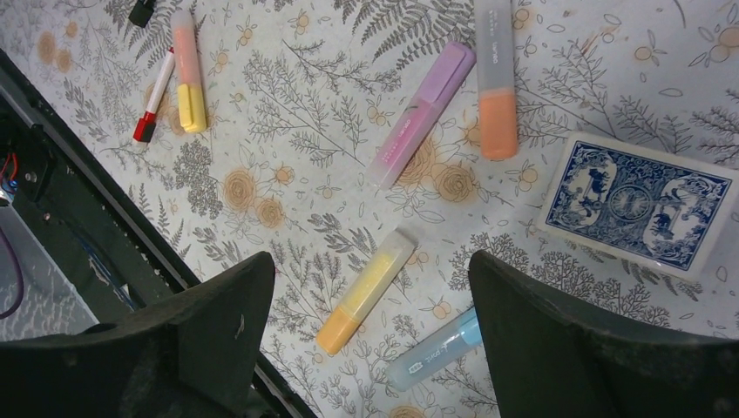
**Taking the yellow-orange highlighter seen at (493, 28) as the reference point, is the yellow cap seen at (191, 102) to the right or to the left in the picture?**
Left.

**Relative to the photo, should the yellow-orange highlighter seen at (493, 28) be pushed down or up so it arrives at the yellow cap seen at (191, 102)?**
Down.

